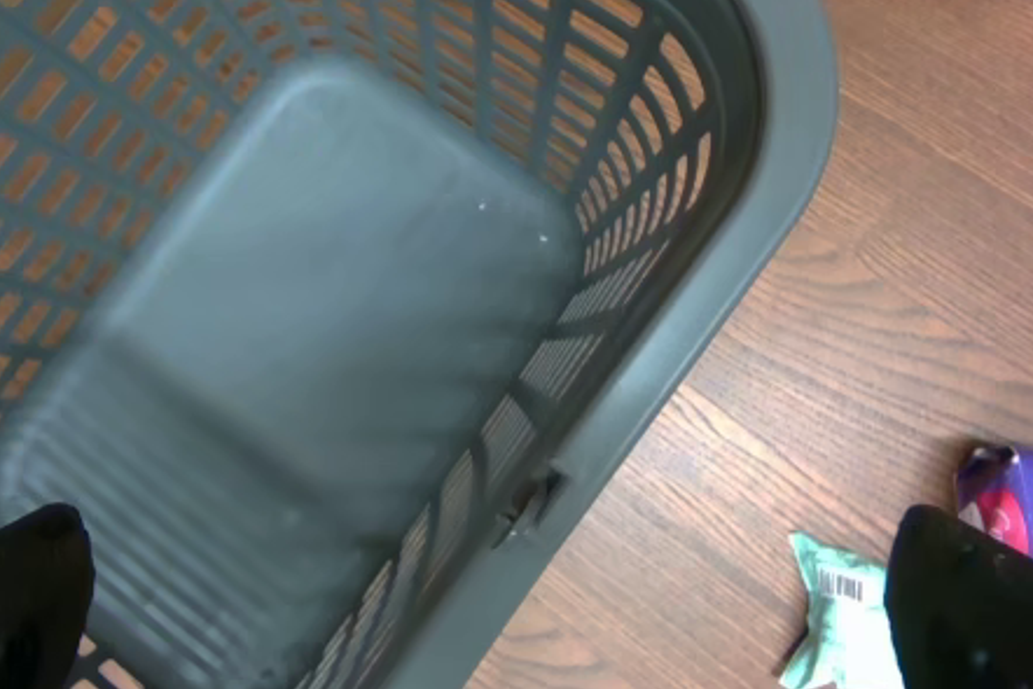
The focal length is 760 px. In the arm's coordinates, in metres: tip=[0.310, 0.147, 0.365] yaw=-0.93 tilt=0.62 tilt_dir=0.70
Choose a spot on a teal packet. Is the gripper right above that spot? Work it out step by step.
Teal packet: pixel (842, 655)
Going straight down, the gripper lands at: (496, 434)
Offset right in the image ≈ 0.194 m
Offset up in the image ≈ -0.118 m
Image right, in the arm's axes = (cos(yaw), sin(yaw)) = (cos(-0.93), sin(-0.93)) = (0.598, -0.802)
Image up, in the arm's axes = (-sin(yaw), cos(yaw)) = (0.802, 0.598)
Move = offset right · image right + offset up · image up = 0.194 · (0.598, -0.802) + (-0.118) · (0.802, 0.598) = (0.021, -0.226) m
New position = tip + move = (0.310, 0.147) + (0.021, -0.226) = (0.331, -0.079) m
Length of the move = √(0.021² + (-0.226)²) = 0.227 m
Lined up (within 0.02 m)? 0.227 ≥ 0.02, so no
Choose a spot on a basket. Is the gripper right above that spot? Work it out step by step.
Basket: pixel (272, 171)
Going straight down, the gripper lands at: (496, 434)
Offset right in the image ≈ -0.144 m
Offset up in the image ≈ 0.163 m
Image right, in the arm's axes = (cos(yaw), sin(yaw)) = (cos(-0.93), sin(-0.93)) = (0.598, -0.802)
Image up, in the arm's axes = (-sin(yaw), cos(yaw)) = (0.802, 0.598)
Move = offset right · image right + offset up · image up = -0.144 · (0.598, -0.802) + 0.163 · (0.802, 0.598) = (0.045, 0.213) m
New position = tip + move = (0.310, 0.147) + (0.045, 0.213) = (0.355, 0.360) m
Length of the move = √(0.045² + 0.213²) = 0.218 m
Lined up (within 0.02 m)? 0.218 ≥ 0.02, so no
